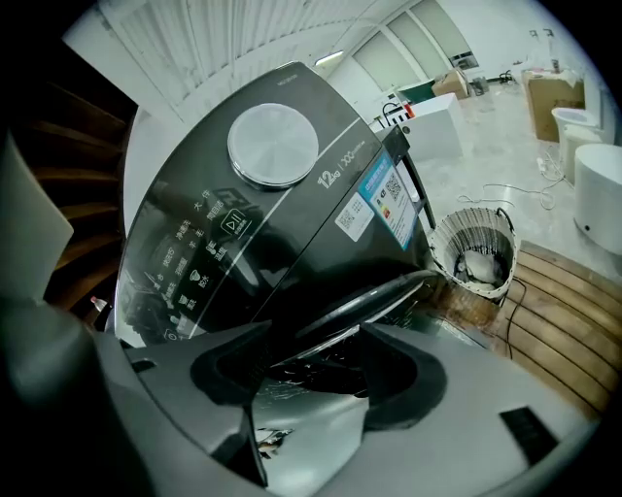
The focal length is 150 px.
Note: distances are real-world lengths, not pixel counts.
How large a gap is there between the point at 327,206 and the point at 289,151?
56 millimetres

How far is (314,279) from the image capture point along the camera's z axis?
0.141 meters

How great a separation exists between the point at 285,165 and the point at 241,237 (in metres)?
0.063

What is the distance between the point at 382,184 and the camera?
5.85 inches

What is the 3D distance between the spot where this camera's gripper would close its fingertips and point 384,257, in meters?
0.130

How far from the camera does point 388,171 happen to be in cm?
14.9

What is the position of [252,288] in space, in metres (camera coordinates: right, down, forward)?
(-0.051, 0.031, 0.121)

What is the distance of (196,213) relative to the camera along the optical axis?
0.091m

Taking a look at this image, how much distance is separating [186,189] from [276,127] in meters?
0.080

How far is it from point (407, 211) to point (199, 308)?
0.266 meters

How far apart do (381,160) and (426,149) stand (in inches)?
100.26

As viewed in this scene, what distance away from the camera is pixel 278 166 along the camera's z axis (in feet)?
0.301

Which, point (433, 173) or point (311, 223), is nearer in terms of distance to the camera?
point (311, 223)

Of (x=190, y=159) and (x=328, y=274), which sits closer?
(x=190, y=159)

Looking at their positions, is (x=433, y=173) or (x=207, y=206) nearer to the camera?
(x=207, y=206)

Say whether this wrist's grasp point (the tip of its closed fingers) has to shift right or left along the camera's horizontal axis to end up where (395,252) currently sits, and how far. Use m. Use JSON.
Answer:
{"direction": "right", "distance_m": 0.120}

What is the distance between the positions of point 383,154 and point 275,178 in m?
0.134

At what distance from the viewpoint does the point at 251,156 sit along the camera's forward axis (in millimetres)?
84

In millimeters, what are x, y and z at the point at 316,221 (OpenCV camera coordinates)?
(4, -28, 128)

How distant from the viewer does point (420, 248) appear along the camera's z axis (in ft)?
0.701

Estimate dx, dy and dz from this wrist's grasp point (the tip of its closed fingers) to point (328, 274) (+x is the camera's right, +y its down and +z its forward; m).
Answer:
(0.024, -0.032, 0.039)

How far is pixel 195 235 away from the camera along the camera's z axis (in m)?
0.094

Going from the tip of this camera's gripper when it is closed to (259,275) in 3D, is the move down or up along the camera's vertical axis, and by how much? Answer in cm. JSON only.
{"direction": "up", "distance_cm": 3.4}

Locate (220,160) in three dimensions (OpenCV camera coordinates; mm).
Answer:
(-67, -69, 88)

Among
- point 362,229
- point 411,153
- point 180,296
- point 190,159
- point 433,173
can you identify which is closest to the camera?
point 190,159

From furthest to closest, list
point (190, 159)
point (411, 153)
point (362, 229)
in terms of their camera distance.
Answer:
point (411, 153)
point (362, 229)
point (190, 159)

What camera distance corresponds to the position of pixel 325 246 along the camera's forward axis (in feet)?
0.452
